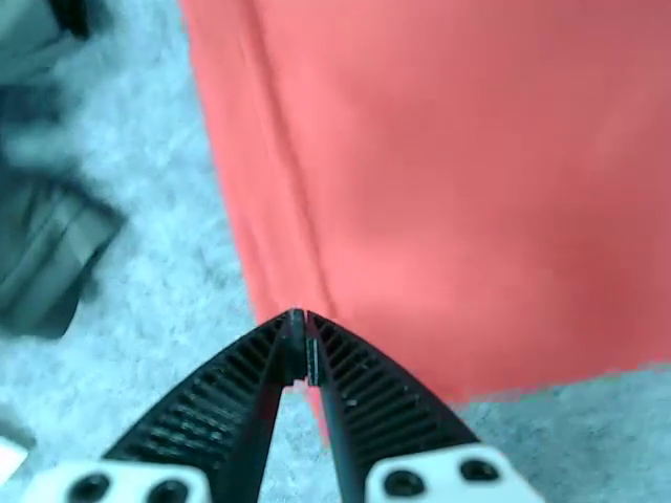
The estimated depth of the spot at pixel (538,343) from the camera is 17.9 cm.
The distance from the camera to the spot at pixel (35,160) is 15.5 cm.
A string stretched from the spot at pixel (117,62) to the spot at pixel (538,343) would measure 17.3 cm.
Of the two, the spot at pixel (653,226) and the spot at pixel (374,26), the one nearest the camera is the spot at pixel (374,26).
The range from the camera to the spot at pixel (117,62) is 14.5 cm.
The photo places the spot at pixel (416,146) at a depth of 15.3 cm.
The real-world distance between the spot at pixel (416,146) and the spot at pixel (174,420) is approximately 10.8 cm.
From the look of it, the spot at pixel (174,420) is 8.8 cm from the camera.
